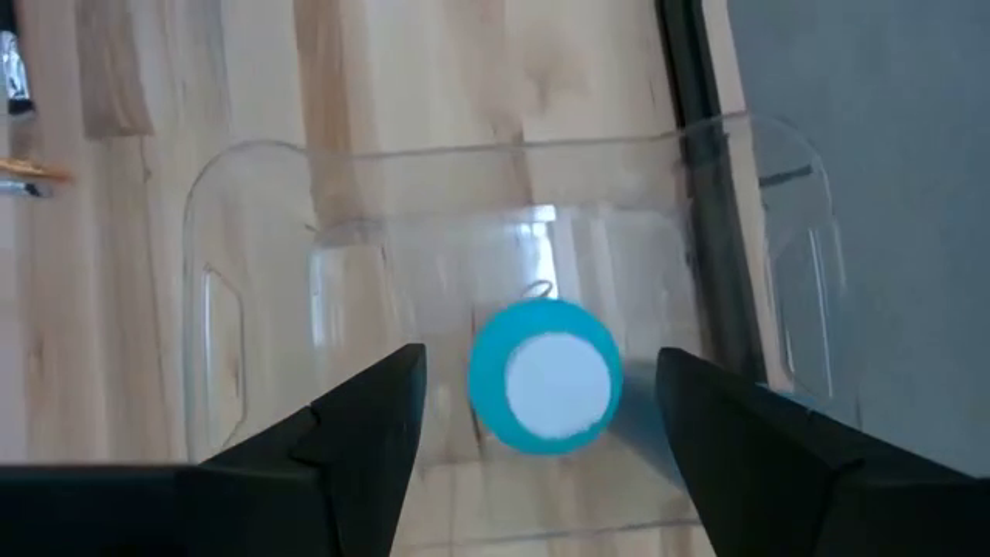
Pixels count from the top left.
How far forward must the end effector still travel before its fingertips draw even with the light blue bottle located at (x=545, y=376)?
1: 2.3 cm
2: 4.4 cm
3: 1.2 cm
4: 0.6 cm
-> 1
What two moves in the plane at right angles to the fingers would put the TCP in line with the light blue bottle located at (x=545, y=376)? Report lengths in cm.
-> Right 0.3 cm, then down 1.6 cm
